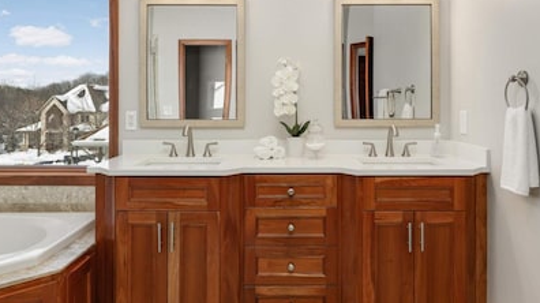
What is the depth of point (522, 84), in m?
1.888
